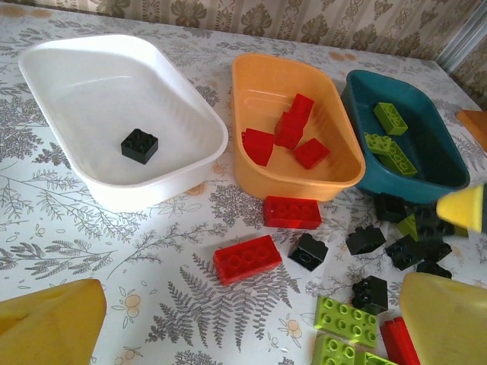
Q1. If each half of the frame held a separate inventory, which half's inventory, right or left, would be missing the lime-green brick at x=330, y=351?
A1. left

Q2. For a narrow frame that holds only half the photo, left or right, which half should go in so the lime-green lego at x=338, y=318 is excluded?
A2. left

